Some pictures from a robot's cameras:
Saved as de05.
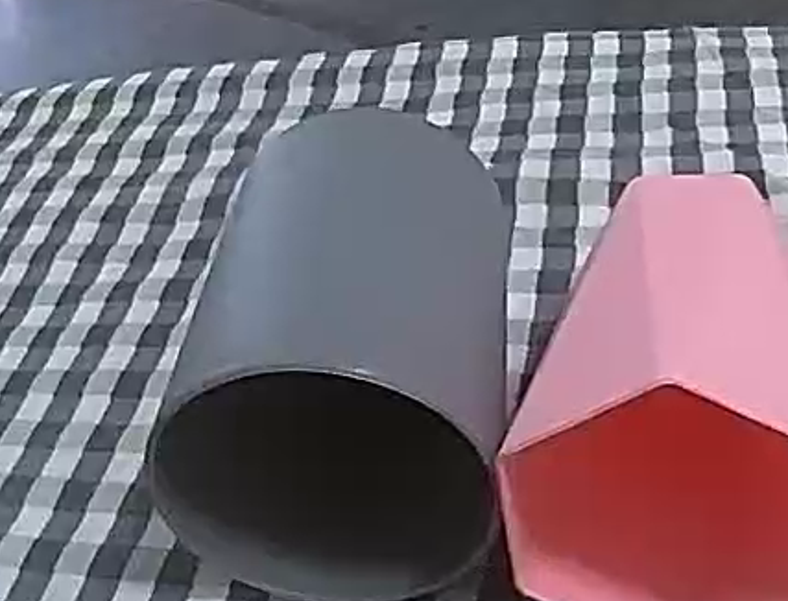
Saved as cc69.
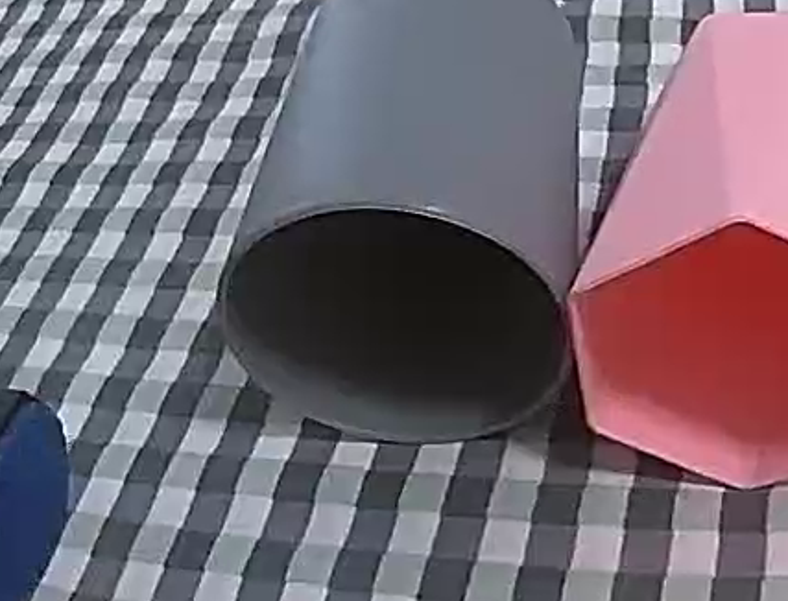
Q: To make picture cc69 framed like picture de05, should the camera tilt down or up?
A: up
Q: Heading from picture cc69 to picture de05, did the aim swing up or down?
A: up
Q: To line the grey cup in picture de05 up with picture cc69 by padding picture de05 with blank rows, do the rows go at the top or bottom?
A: bottom
